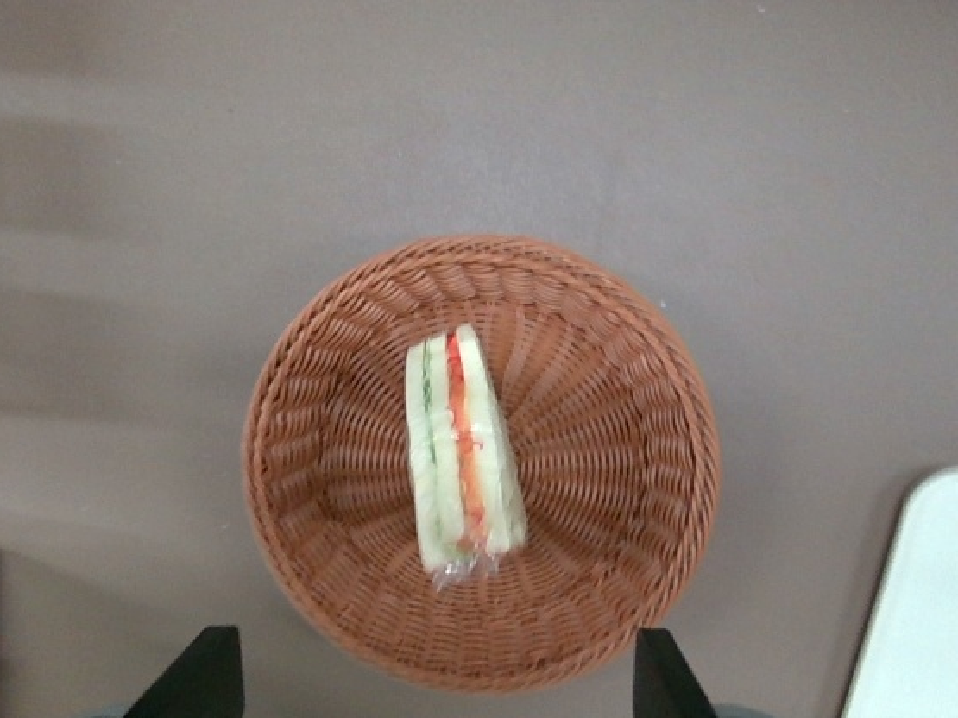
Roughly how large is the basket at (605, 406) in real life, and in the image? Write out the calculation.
Real size ≈ 29.1 cm
Opposite edges: (244, 464), (717, 464)
Size in pixels = 717 - 244 = 473 px
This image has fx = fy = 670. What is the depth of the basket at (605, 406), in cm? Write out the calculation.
Distance from the camera = focal length · real size / size in pixels = 670 · 29.1 / 473 = 41.2 cm
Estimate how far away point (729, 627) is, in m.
0.487
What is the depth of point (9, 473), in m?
0.482
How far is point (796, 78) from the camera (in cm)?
40.9
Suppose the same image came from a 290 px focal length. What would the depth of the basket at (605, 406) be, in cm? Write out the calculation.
Distance from the camera = focal length · real size / size in pixels = 290 · 29.1 / 473 = 17.8 cm
